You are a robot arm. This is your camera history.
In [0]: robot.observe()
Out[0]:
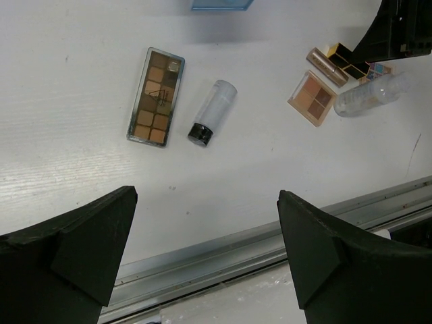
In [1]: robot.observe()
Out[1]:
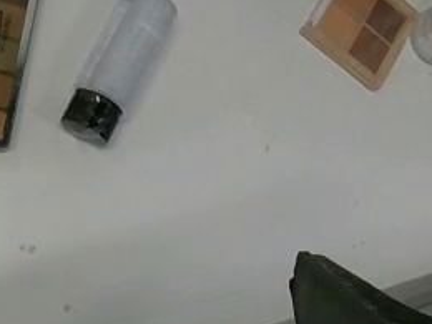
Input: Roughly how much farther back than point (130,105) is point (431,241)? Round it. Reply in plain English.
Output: The distance from the camera to point (431,241) exceeds that to point (130,105) by 8 centimetres.
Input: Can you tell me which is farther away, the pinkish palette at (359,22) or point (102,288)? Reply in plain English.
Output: In this photo, of the pinkish palette at (359,22) and point (102,288), the more distant one is the pinkish palette at (359,22).
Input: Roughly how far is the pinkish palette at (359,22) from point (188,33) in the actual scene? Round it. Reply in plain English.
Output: In the real scene, the pinkish palette at (359,22) and point (188,33) are separated by 13 centimetres, point to point.
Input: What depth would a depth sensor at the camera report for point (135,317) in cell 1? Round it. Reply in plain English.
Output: In camera coordinates, point (135,317) in cell 1 has a depth of 38 centimetres.
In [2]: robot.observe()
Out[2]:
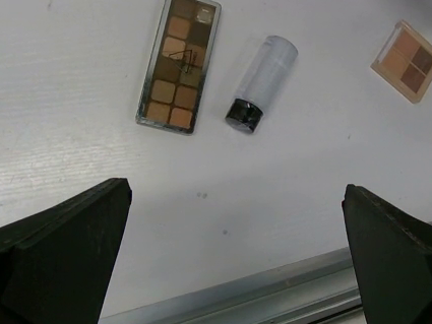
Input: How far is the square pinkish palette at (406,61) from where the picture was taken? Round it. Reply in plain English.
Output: From the look of it, the square pinkish palette at (406,61) is 42 centimetres from the camera.
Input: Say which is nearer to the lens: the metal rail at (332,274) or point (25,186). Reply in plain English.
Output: From the camera's viewpoint, the closer of the metal rail at (332,274) and point (25,186) is point (25,186).
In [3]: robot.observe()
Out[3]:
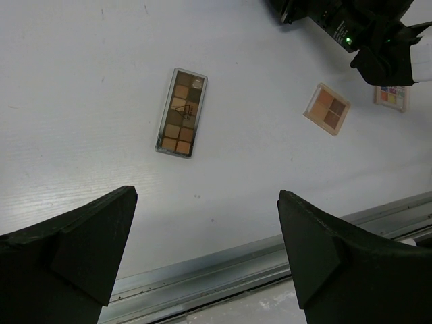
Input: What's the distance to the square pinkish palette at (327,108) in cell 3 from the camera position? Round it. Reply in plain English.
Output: In camera coordinates, the square pinkish palette at (327,108) in cell 3 has a depth of 45 centimetres.
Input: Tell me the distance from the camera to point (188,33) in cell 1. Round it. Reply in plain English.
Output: The camera is separated from point (188,33) in cell 1 by 41 centimetres.
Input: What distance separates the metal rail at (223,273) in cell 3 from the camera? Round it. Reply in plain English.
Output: The distance between the lens and the metal rail at (223,273) in cell 3 is 37 centimetres.
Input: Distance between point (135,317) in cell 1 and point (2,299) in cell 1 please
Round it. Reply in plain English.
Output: The actual distance between point (135,317) in cell 1 and point (2,299) in cell 1 is close to 8 centimetres.
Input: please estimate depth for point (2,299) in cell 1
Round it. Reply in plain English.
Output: Measured from the camera, point (2,299) in cell 1 is 35 centimetres away.
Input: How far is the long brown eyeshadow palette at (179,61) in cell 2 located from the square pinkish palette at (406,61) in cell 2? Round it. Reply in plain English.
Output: The straight-line distance between the long brown eyeshadow palette at (179,61) in cell 2 and the square pinkish palette at (406,61) in cell 2 is 25 centimetres.
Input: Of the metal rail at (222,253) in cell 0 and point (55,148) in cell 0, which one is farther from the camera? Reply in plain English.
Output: Between point (55,148) in cell 0 and the metal rail at (222,253) in cell 0, the one lying at greater depth is the metal rail at (222,253) in cell 0.
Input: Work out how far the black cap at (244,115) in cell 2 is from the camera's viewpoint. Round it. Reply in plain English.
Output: From the lens, the black cap at (244,115) in cell 2 is about 35 centimetres away.
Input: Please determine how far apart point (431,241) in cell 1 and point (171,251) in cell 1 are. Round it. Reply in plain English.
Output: Between point (431,241) in cell 1 and point (171,251) in cell 1, the distance is 19 centimetres.
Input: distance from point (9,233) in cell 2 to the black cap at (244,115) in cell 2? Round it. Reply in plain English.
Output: distance from point (9,233) in cell 2 to the black cap at (244,115) in cell 2 is roughly 27 centimetres
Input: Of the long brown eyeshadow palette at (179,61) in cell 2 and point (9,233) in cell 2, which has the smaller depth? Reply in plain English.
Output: Of the long brown eyeshadow palette at (179,61) in cell 2 and point (9,233) in cell 2, nearest the camera position is point (9,233) in cell 2.
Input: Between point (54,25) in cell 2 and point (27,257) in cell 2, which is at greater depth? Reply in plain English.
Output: Between point (27,257) in cell 2 and point (54,25) in cell 2, the one that lies farther from the camera is point (54,25) in cell 2.
